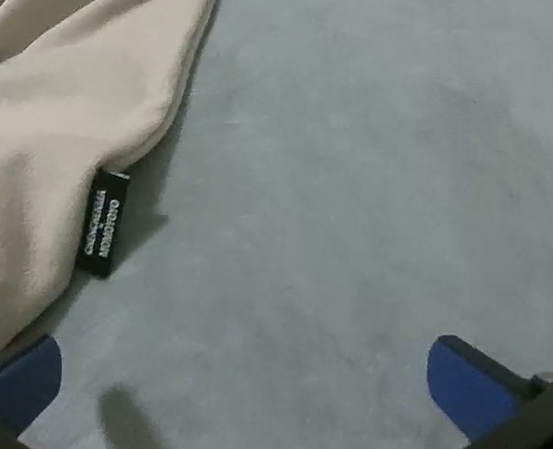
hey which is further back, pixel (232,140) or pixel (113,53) pixel (113,53)
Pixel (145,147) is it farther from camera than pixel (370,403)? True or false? True
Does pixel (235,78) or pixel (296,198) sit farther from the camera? pixel (235,78)
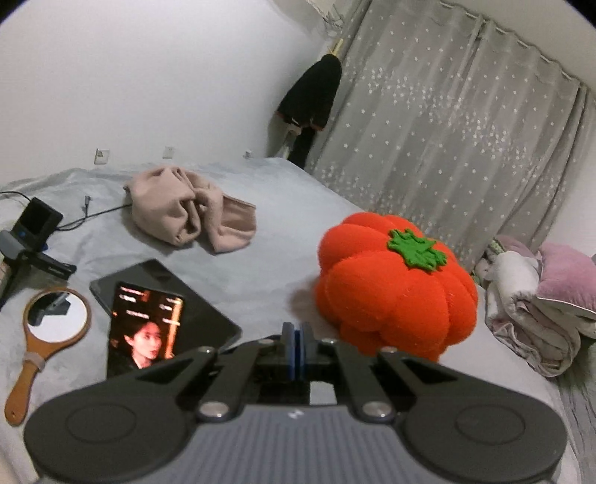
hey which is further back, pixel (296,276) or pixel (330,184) pixel (330,184)
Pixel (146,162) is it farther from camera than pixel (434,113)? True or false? False
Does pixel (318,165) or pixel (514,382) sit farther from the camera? pixel (318,165)
